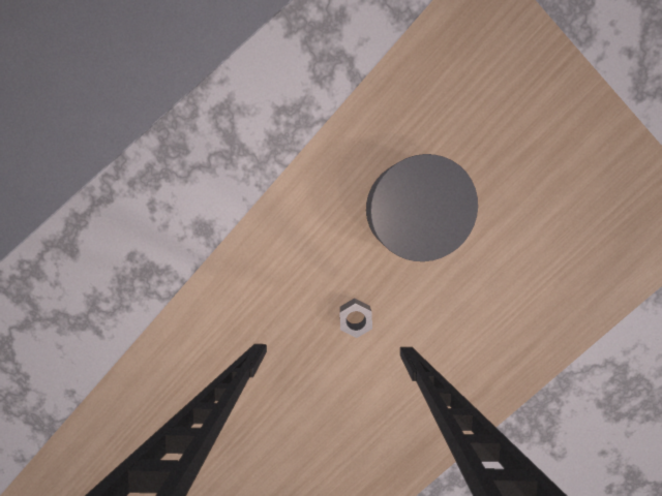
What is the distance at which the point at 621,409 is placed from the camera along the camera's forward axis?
19.3 centimetres

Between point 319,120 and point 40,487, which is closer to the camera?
point 319,120

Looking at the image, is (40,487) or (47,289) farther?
(40,487)

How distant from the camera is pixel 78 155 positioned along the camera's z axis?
1050 millimetres

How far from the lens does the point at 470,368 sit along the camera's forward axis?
18.9 cm

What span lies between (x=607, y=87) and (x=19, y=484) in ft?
1.52

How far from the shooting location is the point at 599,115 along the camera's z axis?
6.41 inches

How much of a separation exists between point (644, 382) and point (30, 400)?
413 millimetres

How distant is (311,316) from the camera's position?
0.18 meters

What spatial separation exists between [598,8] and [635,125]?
0.07 m

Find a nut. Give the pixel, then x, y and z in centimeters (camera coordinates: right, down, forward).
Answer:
(359, 326), at (1.8, 4.9, 18.0)

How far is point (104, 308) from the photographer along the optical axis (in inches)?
7.31

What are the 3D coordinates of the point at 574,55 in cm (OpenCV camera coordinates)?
(13.4, -10.6, 15.8)

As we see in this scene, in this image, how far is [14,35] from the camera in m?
0.99

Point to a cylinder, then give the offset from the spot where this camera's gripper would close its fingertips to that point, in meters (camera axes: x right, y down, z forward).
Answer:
(422, 208), offset (0.046, -0.069, 0.012)

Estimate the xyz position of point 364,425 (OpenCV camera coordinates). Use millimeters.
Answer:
(23, 121, 197)

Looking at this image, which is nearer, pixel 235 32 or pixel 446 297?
pixel 446 297

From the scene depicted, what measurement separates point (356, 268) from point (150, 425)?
17.9cm

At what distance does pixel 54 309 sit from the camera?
0.19 meters
